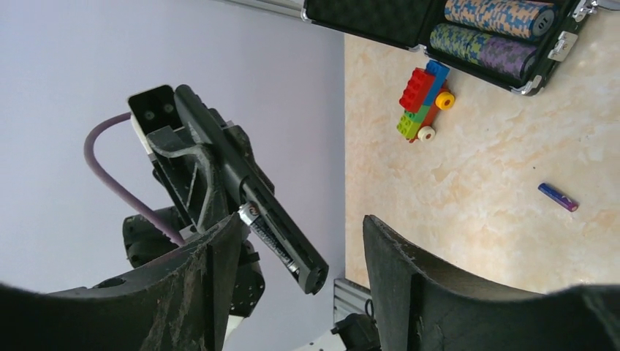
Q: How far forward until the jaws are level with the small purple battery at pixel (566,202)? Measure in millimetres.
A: 123mm.
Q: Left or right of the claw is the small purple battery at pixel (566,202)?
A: Right.
